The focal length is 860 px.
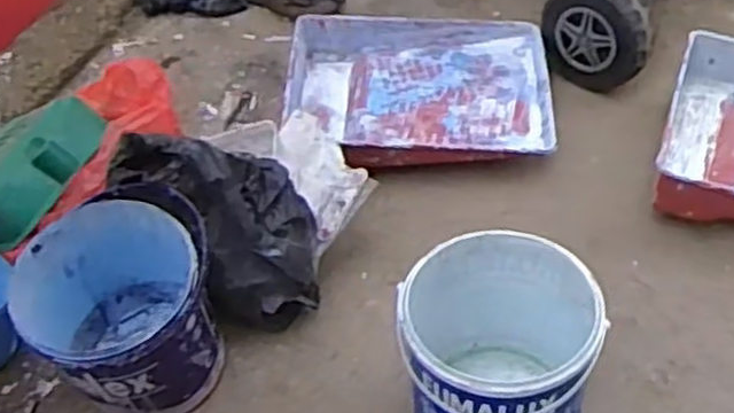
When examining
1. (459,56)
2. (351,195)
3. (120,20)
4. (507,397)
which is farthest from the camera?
(120,20)

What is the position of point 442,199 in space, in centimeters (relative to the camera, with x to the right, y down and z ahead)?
(10.5, -1.0, 120.7)

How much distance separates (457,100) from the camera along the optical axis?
1290 millimetres

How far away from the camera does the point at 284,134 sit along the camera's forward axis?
3.750 feet

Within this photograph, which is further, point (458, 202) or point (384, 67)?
point (384, 67)

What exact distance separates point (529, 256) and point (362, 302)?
273mm

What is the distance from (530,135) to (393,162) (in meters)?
0.19

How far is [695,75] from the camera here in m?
1.22

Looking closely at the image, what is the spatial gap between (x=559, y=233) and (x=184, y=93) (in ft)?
2.16

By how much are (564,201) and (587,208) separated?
32mm

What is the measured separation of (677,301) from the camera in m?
1.04

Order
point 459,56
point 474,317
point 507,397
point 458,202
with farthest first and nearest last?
point 459,56 → point 458,202 → point 474,317 → point 507,397

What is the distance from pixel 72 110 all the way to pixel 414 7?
0.65 meters

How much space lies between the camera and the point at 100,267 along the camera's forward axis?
1.04m

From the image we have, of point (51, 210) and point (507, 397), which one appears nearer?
point (507, 397)

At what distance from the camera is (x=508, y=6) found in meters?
1.48

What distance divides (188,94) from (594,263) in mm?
714

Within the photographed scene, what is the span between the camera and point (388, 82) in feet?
4.41

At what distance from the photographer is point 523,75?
128.7 centimetres

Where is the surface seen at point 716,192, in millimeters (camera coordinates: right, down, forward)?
(423, -17, 1047)

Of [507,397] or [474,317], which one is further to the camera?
[474,317]

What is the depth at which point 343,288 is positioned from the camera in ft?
3.60

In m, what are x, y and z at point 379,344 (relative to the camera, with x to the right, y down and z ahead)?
(0.015, 0.167, 1.029)
